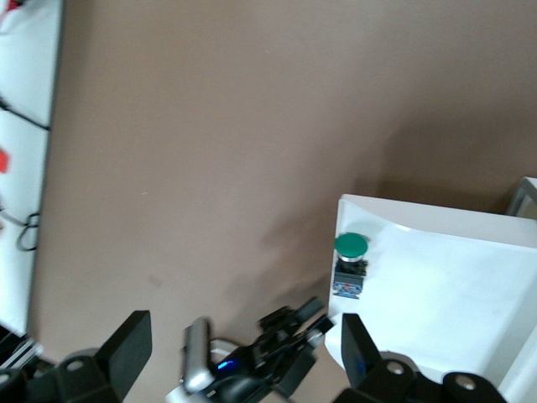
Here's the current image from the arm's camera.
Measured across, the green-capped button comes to 0.036 meters.
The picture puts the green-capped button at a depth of 0.376 meters.
